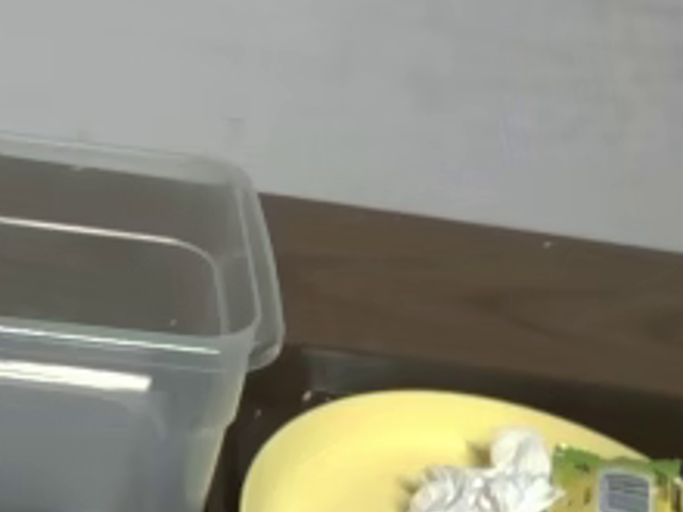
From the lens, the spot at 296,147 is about 614 mm away.
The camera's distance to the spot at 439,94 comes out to 612 mm.
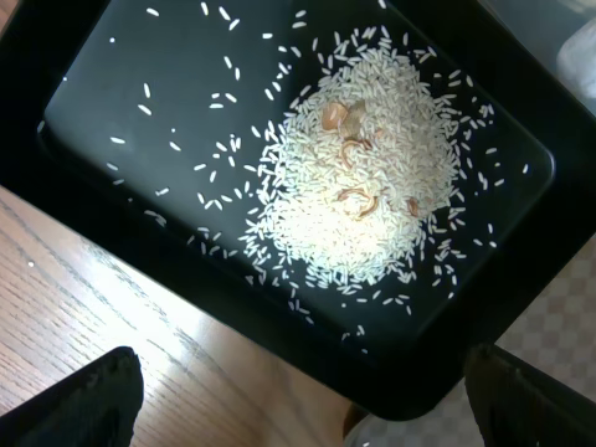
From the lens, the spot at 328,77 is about 212 mm away.
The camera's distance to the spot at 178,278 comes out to 207 mm.
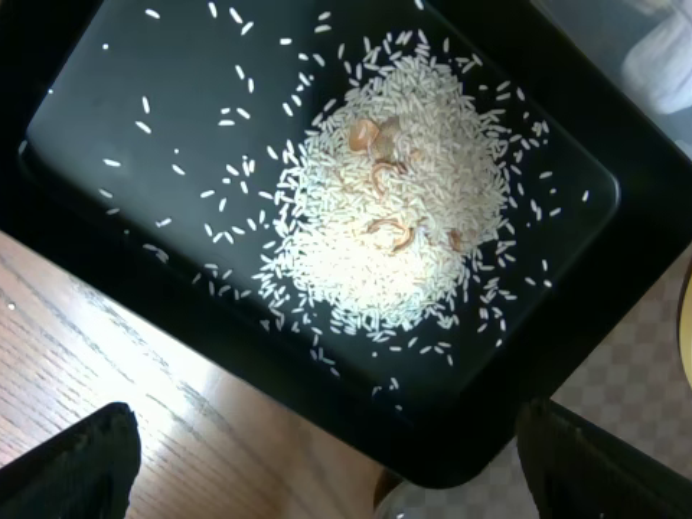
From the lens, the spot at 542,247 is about 245 mm away.
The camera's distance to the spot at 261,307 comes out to 234 mm.
